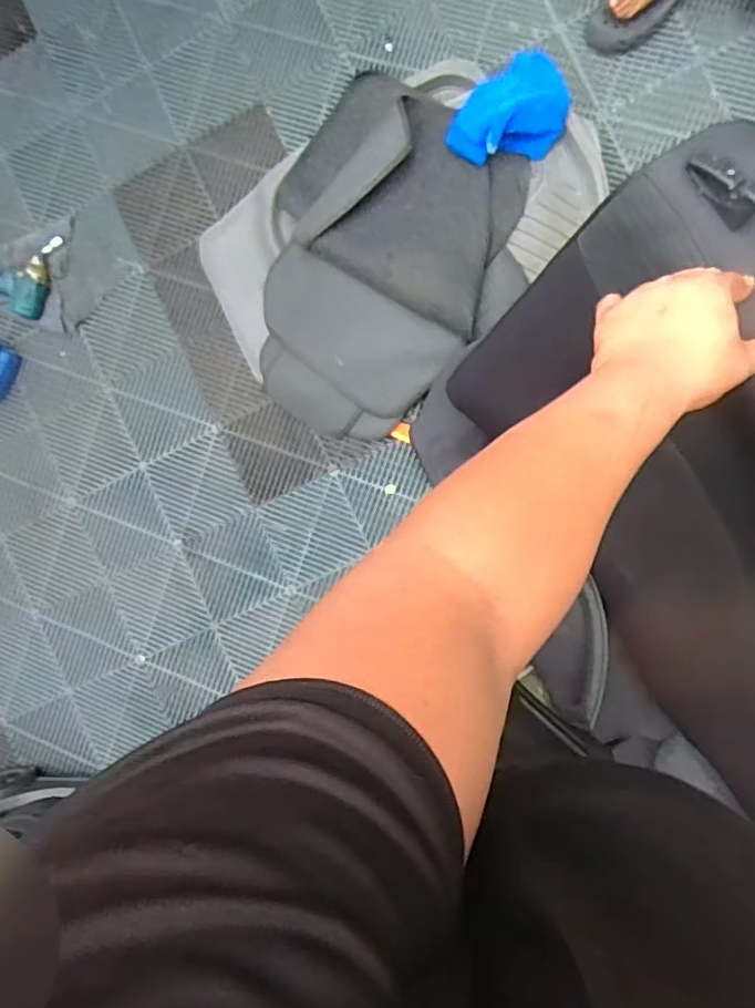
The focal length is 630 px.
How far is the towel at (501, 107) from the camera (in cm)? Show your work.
Endpoints: (453, 118), (568, 118)
True size ≈ 21.6 cm
Size in the image = 568 - 453 = 115 px
Distance = focal length × true size / size in the image = 630 × 21.6 / 115 = 118.3 cm
